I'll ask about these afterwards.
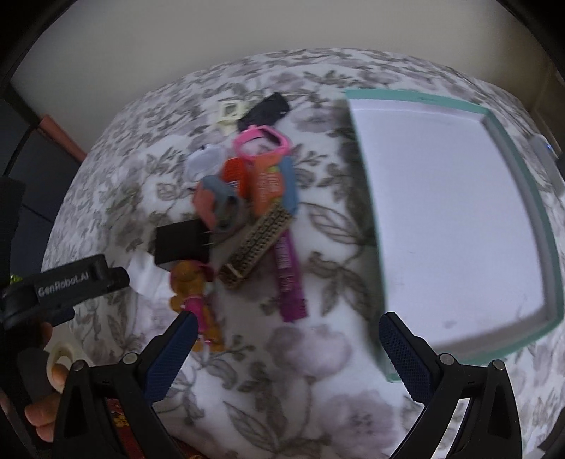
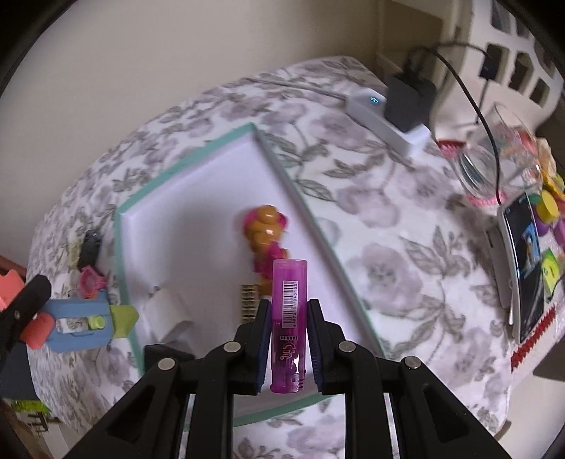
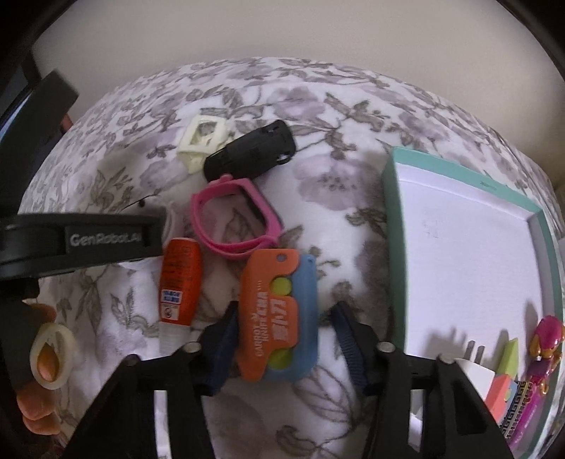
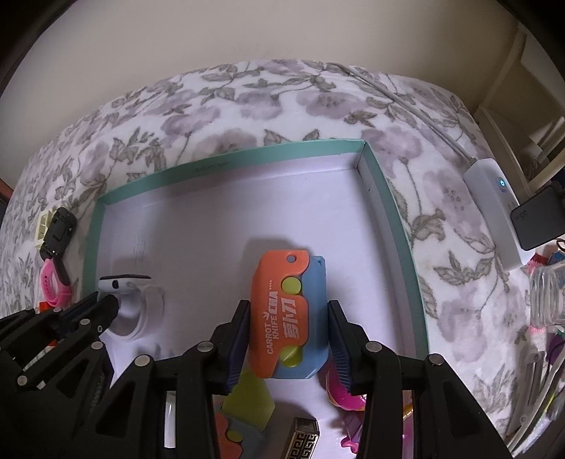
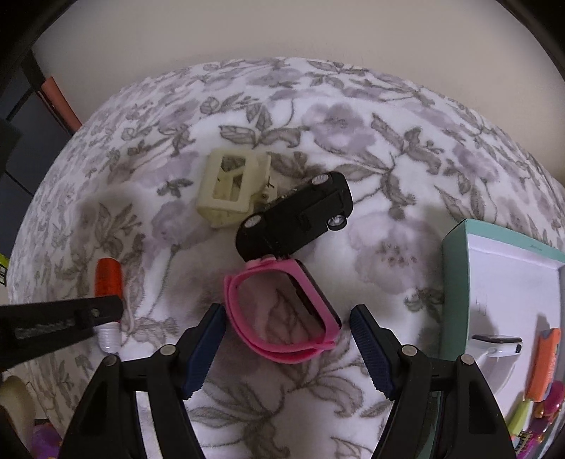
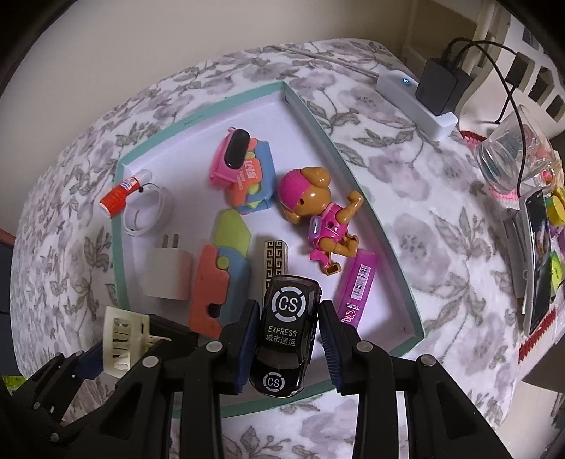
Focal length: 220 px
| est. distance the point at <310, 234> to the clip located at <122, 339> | 15 cm |
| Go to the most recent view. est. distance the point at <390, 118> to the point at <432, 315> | 22 cm |
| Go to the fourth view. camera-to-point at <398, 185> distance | 16 cm |
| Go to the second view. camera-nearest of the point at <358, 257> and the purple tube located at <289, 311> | The purple tube located at <289, 311> |
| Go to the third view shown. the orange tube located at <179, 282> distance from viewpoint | 11 cm |
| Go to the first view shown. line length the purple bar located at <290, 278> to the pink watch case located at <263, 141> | 17 cm |
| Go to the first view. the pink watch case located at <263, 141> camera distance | 23 cm |
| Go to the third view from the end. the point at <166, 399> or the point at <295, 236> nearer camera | The point at <166, 399> |
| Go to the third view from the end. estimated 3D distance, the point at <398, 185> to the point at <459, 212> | 7 cm |
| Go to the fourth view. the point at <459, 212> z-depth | 15 cm |
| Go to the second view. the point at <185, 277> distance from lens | 21 cm |
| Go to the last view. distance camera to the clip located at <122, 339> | 11 cm |
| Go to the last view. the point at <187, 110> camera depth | 24 cm |
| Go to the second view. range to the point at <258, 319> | 10 cm |
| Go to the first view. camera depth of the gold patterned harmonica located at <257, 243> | 16 cm |
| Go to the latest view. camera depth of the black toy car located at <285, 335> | 10 cm |
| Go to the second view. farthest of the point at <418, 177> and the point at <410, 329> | The point at <418, 177> |
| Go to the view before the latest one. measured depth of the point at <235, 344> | 12 cm |
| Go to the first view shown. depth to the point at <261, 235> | 16 cm |
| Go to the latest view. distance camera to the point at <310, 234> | 15 cm |
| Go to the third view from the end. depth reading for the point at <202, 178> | 15 cm |
